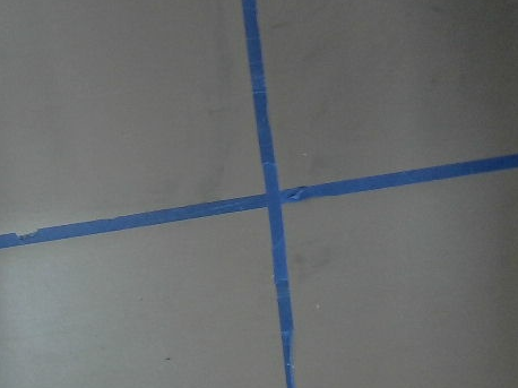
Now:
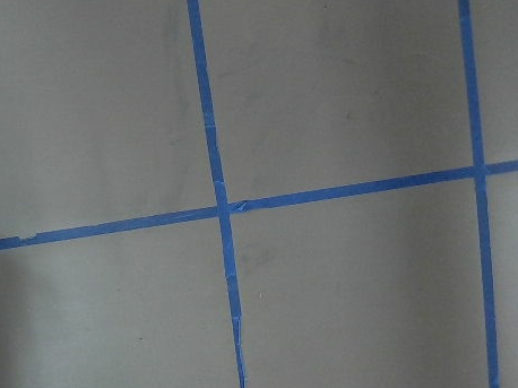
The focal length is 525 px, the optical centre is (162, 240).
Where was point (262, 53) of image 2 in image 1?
out of view
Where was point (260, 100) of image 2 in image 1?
[323, 58]
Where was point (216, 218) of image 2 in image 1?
[264, 209]
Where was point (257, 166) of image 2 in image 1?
[317, 144]
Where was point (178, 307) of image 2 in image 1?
[215, 320]
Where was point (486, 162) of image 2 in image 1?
out of view
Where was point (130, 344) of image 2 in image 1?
[156, 365]
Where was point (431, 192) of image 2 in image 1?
out of view
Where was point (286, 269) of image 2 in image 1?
[351, 273]
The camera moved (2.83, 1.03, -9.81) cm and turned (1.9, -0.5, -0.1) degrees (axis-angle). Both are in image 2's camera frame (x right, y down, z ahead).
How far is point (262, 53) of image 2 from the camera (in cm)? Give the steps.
Same point in image 1: out of view, so can't triangulate
Estimated depth ≈ 46.0 cm
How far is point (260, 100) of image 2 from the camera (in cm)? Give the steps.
Same point in image 1: (323, 58)
Lens distortion: small
Corrected for the turn = (323, 58) rotated by (-1.9, 0.5, 0.1) degrees = (327, 77)
Disparity in x = 327 - 260 = 67 px
Pixels from centre = 327 - 162 = 165 px
Depth = (focal length · move right - pixels from centre · move ahead) / disparity = (525 · 2.83 - 165 · (-9.81)) / 67 = (1485.75 - (-1618.65)) / 67 = 3104.4 / 67 = 46.3 cm
